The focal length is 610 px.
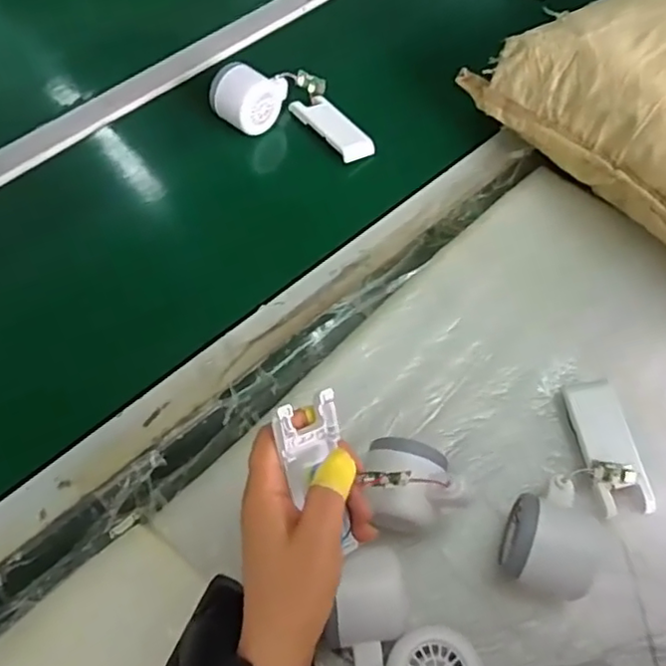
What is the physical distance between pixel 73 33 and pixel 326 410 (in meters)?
0.690

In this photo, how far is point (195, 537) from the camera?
1.493ft

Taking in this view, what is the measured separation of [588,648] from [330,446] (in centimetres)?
22.4

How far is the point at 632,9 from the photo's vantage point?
0.517 metres

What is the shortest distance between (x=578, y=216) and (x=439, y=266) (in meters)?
0.139

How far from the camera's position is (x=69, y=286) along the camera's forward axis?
79.8 cm

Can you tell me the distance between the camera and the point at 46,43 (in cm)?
78.4

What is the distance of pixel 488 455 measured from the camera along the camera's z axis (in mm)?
480

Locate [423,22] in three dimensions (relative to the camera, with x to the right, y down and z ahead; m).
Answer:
(0.117, -0.402, 0.795)

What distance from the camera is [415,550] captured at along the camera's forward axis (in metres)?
0.436

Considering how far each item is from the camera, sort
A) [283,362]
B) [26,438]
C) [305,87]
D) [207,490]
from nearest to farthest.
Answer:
[207,490] < [283,362] < [305,87] < [26,438]

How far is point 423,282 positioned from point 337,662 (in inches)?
12.25

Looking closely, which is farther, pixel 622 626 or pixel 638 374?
pixel 638 374

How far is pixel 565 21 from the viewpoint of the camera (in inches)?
21.34

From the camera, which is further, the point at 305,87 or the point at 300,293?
the point at 305,87

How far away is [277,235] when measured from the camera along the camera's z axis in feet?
2.843

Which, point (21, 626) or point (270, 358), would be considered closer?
point (21, 626)

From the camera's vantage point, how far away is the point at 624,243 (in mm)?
531

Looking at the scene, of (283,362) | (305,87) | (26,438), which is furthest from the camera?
(26,438)

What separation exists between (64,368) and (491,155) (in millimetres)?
582

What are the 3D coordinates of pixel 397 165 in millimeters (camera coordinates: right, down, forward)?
(73, -188, 690)

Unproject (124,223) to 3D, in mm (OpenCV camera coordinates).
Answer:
(-278, -146, 821)

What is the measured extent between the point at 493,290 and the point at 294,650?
33.7 centimetres
